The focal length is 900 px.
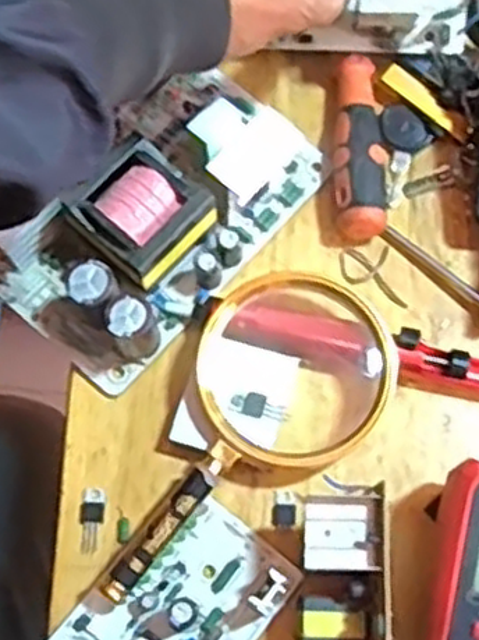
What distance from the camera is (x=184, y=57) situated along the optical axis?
37.2cm

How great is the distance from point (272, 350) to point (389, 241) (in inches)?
3.42

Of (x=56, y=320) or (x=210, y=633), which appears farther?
(x=56, y=320)

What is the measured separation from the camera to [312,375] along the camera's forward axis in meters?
0.439

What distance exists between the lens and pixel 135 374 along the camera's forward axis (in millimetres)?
438

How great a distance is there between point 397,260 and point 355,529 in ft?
0.497

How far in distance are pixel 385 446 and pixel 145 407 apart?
118 millimetres

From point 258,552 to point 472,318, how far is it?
156 mm

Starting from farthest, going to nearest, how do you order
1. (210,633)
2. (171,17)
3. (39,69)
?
(210,633), (171,17), (39,69)

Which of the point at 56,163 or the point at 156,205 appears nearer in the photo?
the point at 56,163

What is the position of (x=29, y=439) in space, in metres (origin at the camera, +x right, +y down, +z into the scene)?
(-0.120, 0.069, 0.518)

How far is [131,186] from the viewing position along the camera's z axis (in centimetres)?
42.2

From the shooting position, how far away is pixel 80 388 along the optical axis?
436 millimetres

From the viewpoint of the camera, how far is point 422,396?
17.18 inches

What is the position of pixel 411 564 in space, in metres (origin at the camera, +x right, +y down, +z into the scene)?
(0.080, 0.113, 0.407)

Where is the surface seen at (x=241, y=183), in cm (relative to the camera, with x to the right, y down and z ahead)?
(0.1, -6.4, 42.3)

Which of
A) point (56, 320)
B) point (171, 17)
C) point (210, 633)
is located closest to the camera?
point (171, 17)

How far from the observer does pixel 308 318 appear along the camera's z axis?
1.408ft

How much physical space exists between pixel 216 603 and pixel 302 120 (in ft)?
0.832

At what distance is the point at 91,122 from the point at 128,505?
182 millimetres

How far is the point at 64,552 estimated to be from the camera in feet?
1.359

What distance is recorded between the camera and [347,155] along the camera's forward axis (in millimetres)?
447

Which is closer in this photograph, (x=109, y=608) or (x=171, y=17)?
(x=171, y=17)
